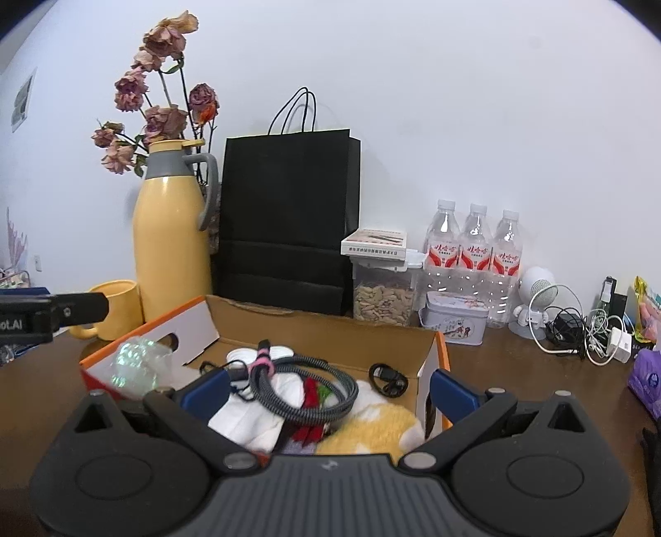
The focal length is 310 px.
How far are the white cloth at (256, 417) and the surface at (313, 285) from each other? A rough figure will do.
34 centimeters
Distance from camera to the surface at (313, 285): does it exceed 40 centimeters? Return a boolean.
true
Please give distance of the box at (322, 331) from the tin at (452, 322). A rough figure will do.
22 centimeters
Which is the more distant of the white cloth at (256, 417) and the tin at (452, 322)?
the tin
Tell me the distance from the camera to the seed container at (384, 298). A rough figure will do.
49 centimeters
